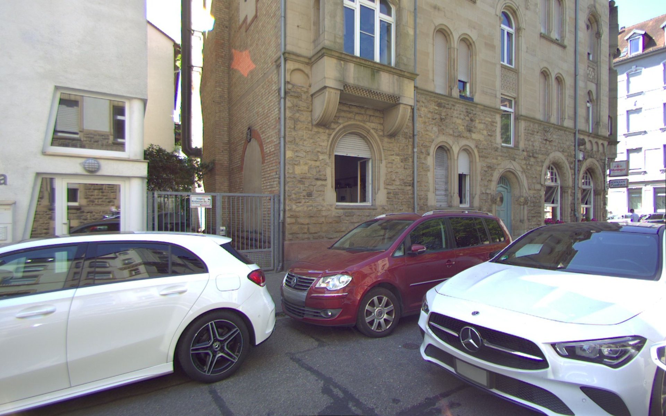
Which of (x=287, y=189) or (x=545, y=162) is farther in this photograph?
(x=545, y=162)

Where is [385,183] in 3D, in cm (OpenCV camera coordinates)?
(153, -80, 1047)

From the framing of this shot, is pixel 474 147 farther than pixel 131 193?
Yes

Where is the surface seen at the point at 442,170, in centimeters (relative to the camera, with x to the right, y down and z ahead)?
(376, -138, 1208)

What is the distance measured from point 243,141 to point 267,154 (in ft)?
7.61

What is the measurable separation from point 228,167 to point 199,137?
11.1ft

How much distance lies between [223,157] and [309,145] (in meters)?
5.59

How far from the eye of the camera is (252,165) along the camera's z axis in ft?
35.4

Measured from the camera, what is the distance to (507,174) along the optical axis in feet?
46.8

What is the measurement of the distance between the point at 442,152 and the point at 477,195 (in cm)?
222

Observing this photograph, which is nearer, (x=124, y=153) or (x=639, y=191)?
(x=124, y=153)

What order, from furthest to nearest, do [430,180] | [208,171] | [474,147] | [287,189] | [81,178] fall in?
[208,171] > [474,147] > [430,180] > [287,189] > [81,178]

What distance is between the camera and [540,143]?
15200 mm

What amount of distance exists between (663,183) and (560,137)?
23588mm

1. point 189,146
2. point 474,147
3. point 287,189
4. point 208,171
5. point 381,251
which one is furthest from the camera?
point 189,146

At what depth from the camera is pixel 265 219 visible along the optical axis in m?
9.74

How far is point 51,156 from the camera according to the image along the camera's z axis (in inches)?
243

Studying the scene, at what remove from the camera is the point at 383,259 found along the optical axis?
4520 mm

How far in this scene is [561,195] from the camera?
16411mm

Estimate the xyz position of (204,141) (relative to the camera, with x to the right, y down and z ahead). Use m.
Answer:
(-5.50, -2.76, 14.33)

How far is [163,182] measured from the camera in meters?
12.2

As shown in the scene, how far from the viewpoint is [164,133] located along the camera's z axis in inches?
828

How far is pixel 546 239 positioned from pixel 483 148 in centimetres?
937
